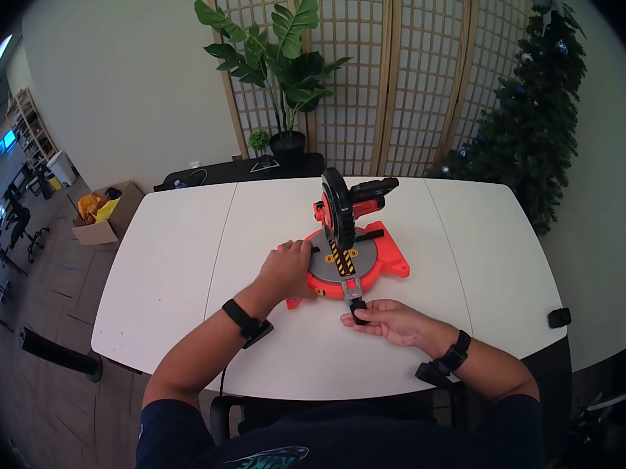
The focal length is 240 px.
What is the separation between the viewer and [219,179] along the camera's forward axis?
1.204m

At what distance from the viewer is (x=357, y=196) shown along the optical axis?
0.353 metres

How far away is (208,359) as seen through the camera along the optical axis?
29.1 centimetres

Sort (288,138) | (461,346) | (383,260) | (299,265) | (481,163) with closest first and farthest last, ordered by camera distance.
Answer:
(461,346) → (299,265) → (383,260) → (481,163) → (288,138)

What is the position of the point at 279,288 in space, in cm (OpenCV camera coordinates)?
(-5.5, 8.9, 38.2)

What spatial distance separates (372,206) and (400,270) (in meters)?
0.160

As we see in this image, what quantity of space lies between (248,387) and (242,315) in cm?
17.6

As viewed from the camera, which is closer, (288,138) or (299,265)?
(299,265)

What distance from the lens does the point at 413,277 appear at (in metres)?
0.500

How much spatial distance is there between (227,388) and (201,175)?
47.49 inches

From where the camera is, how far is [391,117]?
112.0cm

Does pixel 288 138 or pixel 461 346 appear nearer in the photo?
pixel 461 346

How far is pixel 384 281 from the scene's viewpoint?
49.8 cm

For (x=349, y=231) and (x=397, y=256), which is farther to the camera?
(x=397, y=256)

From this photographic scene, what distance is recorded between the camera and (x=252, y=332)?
1.157 feet

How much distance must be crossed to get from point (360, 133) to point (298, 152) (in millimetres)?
359

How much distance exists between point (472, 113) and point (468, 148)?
0.794 ft

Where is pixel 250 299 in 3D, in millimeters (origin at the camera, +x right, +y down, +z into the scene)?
(-96, 101, 351)

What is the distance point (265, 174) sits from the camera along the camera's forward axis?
1.201 metres

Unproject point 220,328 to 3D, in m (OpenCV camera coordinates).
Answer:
(-0.137, 0.139, 0.317)

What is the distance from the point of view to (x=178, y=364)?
0.267 metres

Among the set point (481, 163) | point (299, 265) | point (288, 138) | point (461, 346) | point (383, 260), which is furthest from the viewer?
point (288, 138)

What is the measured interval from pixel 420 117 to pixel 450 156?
29.2 cm
